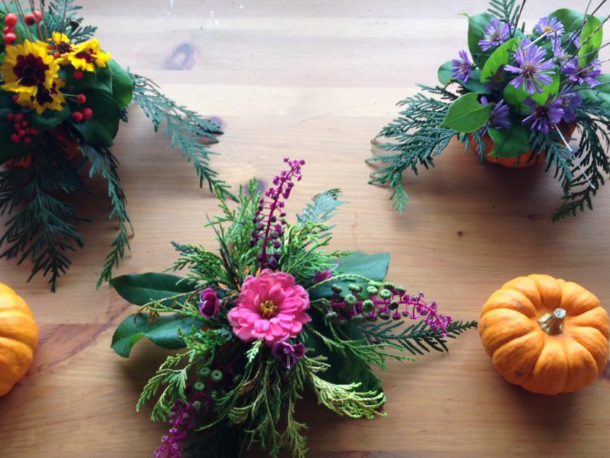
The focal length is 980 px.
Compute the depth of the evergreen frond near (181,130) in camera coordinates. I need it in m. 0.687
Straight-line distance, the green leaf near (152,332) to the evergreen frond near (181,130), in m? 0.162
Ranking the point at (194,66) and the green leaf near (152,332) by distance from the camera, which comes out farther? point at (194,66)
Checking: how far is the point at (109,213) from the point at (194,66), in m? 0.134
